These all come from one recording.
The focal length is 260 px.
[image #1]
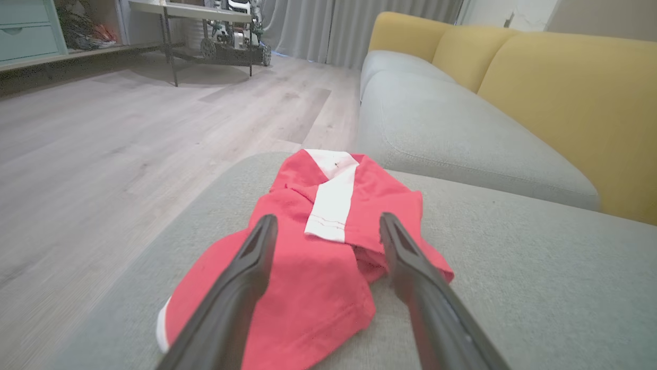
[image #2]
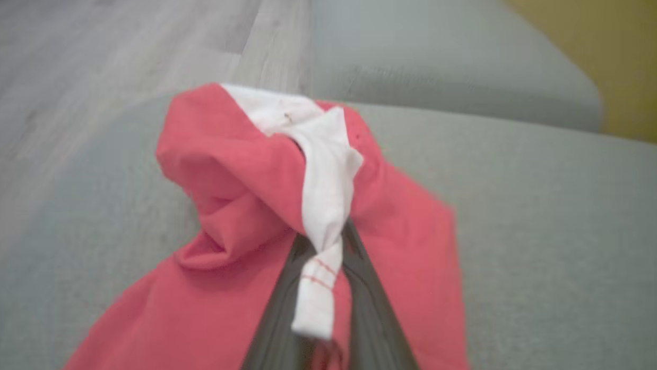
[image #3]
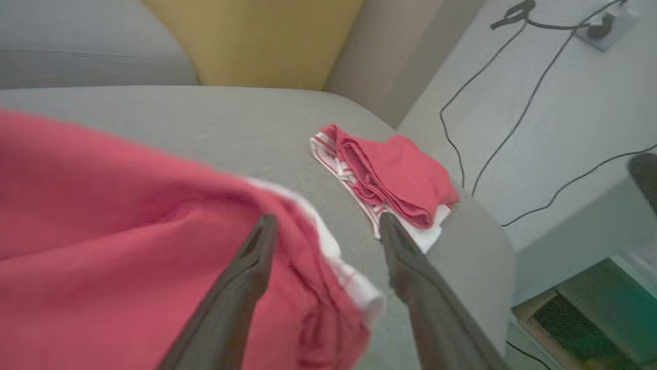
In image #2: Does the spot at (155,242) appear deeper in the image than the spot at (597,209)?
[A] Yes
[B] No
[B] No
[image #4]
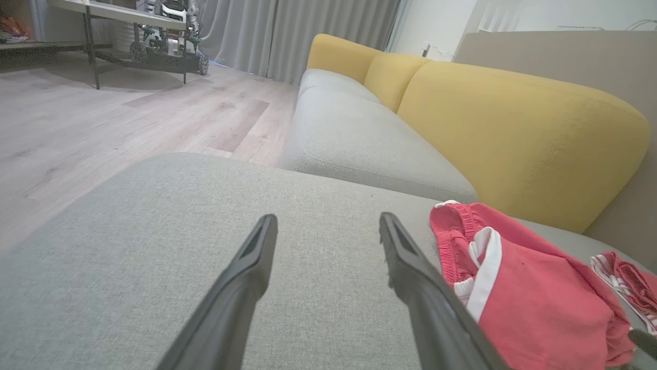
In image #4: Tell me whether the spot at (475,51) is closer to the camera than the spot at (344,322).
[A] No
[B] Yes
[A] No
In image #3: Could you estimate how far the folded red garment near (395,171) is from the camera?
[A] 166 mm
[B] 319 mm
[B] 319 mm
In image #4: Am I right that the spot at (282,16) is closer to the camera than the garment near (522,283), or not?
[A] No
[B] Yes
[A] No
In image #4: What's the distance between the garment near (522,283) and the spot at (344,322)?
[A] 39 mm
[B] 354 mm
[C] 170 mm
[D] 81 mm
[C] 170 mm
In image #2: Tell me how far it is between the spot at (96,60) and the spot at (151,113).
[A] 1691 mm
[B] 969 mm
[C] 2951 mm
[B] 969 mm
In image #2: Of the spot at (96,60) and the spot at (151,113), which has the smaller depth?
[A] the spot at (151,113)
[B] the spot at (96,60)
[A] the spot at (151,113)
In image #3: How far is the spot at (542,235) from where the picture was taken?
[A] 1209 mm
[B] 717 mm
[B] 717 mm
